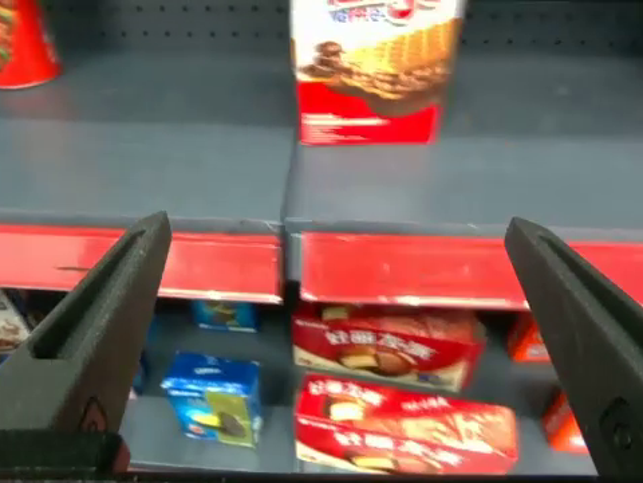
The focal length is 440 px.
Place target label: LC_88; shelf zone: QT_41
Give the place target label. The place target label is LC_88.
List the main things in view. In view are two dark gripper fingers, grey shelves with red front strips, red boxes, small blue packages, orange-red packages and part of a red container.
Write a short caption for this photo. A gripper reaches toward store shelves holding a few packaged snacks.
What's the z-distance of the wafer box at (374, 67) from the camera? around 302 mm
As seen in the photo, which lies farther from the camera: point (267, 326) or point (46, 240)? point (267, 326)
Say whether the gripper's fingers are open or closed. The gripper's fingers are open, with a wide gap between them.
